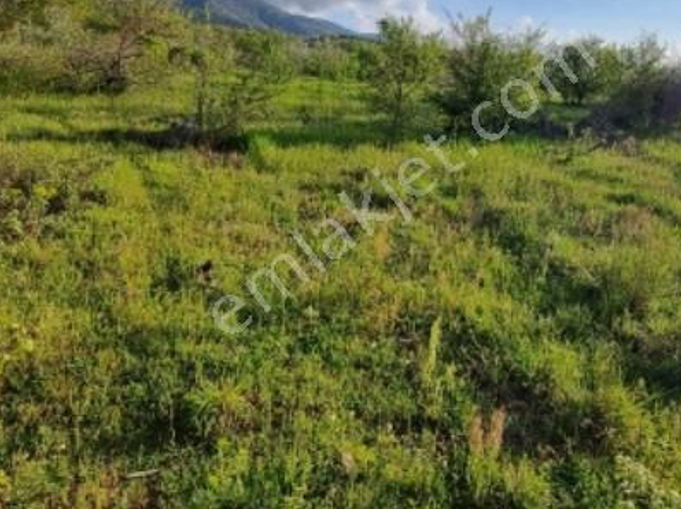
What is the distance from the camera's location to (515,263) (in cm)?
521

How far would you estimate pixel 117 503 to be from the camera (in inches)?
118

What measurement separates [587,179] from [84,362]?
22.7 feet

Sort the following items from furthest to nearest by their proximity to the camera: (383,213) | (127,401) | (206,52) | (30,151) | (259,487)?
(206,52), (30,151), (383,213), (127,401), (259,487)

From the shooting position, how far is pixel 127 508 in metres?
2.98

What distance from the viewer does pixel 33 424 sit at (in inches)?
139

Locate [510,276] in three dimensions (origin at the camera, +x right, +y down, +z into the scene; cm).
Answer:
(158, 20, 493)

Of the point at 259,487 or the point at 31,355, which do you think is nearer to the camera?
the point at 259,487

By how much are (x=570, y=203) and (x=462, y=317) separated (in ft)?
11.0

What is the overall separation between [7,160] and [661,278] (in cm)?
692

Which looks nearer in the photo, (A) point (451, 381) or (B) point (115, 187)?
(A) point (451, 381)

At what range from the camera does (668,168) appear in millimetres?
8622

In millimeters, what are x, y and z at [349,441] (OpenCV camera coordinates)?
(74, 1040, 3246)

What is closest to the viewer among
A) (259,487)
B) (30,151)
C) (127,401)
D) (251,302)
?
(259,487)

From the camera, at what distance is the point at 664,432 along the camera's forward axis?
3.18 metres

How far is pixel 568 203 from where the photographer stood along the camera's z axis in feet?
22.2

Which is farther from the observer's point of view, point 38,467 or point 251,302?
point 251,302

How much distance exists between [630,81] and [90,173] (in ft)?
40.8

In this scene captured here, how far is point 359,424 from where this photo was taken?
339cm

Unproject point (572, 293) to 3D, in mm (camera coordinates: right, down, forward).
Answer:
(2056, 342, 4670)

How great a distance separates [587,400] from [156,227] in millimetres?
4328

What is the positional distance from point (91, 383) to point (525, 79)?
31.3ft

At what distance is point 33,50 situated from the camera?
1268 centimetres
